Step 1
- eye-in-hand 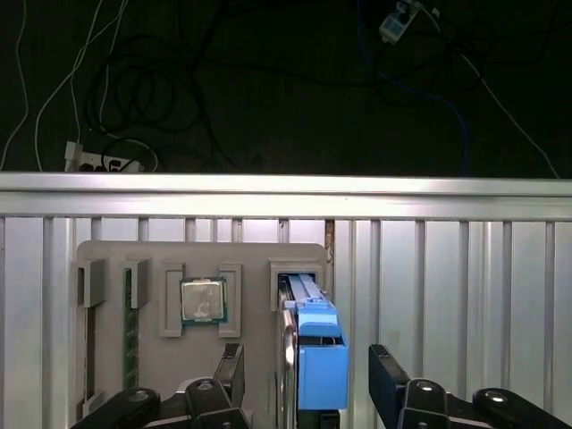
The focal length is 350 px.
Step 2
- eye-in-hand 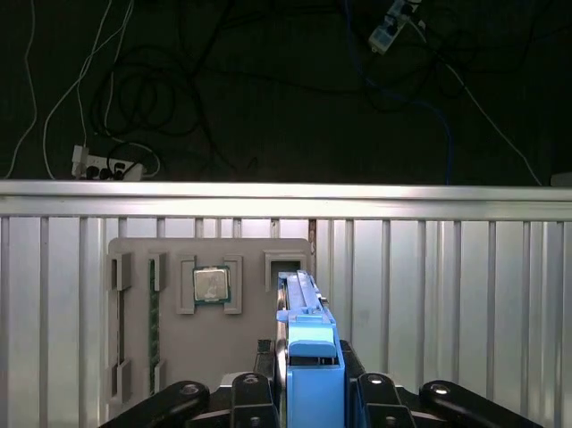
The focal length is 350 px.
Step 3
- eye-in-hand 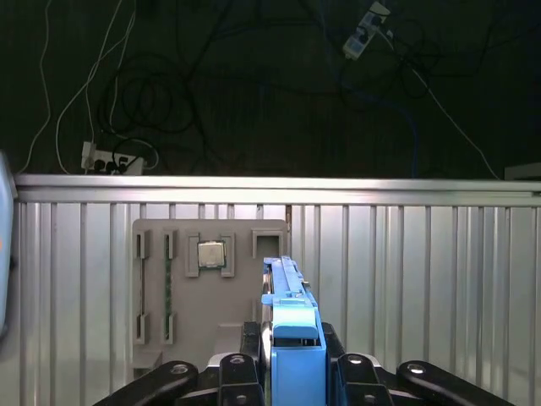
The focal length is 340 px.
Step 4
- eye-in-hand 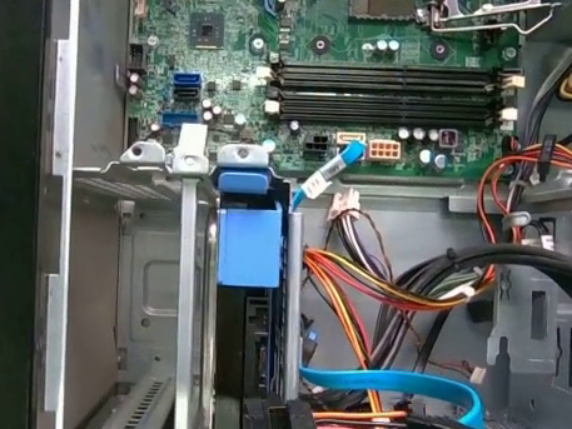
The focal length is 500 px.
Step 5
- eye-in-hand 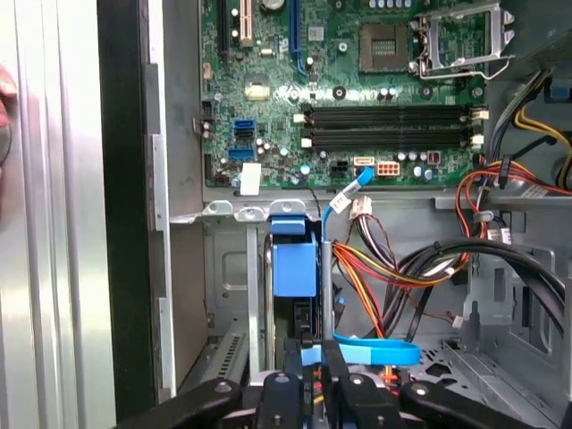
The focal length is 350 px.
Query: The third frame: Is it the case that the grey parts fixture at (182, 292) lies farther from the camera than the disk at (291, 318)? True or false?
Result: true
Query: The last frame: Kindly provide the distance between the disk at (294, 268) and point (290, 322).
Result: around 3.0 cm
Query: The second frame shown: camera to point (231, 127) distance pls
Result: around 118.2 cm
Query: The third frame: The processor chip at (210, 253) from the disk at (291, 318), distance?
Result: around 31.5 cm
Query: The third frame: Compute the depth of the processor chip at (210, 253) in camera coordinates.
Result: around 43.6 cm
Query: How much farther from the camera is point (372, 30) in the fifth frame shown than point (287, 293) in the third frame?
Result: 14.2 cm
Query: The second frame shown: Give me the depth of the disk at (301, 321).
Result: around 14.2 cm
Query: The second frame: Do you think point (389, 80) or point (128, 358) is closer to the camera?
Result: point (128, 358)
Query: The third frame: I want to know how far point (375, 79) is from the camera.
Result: around 129.8 cm
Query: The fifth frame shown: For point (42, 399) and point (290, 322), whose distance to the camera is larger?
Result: point (42, 399)
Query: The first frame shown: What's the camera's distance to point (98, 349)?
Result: around 28.6 cm
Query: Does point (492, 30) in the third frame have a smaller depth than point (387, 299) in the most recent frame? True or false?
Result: false
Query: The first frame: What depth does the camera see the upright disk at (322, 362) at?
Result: around 14.5 cm
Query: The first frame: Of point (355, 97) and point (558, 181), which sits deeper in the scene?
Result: point (355, 97)
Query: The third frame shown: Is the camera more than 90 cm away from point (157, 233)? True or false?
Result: false
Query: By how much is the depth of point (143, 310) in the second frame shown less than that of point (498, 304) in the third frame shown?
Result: 12.1 cm
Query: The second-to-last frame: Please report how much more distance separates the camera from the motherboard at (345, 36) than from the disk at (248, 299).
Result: around 14.7 cm
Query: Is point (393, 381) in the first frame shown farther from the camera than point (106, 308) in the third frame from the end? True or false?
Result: false
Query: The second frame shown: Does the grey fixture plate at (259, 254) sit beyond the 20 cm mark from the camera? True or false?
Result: true
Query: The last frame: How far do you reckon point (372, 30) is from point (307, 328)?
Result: around 25.7 cm
